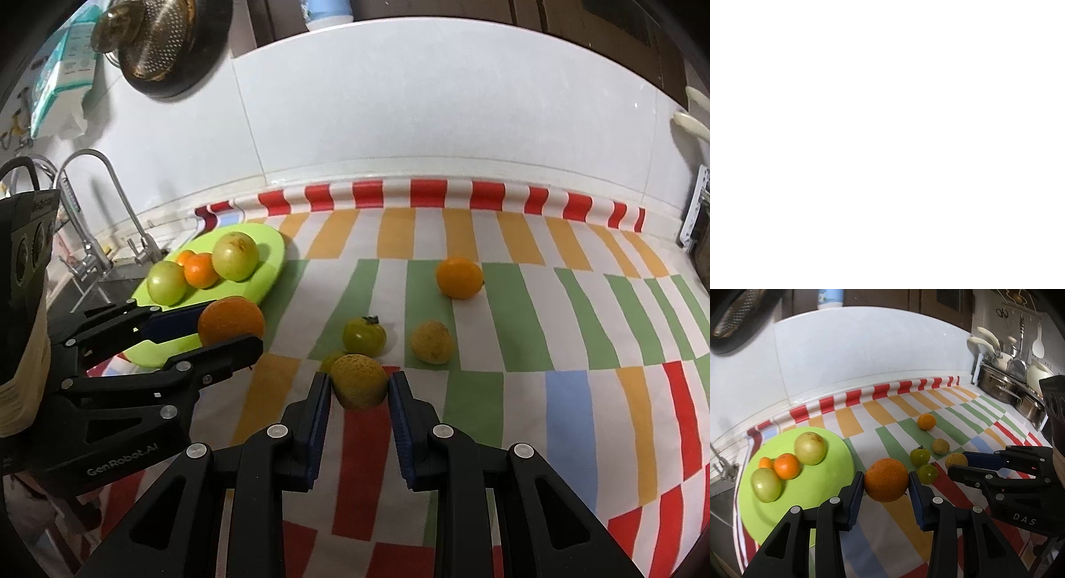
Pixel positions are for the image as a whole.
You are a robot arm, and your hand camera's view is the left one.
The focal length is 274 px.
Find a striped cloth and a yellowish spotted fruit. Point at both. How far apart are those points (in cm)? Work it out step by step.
Striped cloth: at (511, 311), depth ≈ 19.2 cm
Yellowish spotted fruit: at (360, 380), depth ≈ 11.1 cm
Difference across the image ≈ 12.2 cm
Depth difference = 19.2 - 11.1 = 8.1 cm
Straight-line distance = √(difference across the image² + depth difference²) = √(12.2² + 8.1²) = 14.6 cm
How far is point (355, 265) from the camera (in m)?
0.259
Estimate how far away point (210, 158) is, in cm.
33.6
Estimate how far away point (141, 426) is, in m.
0.063
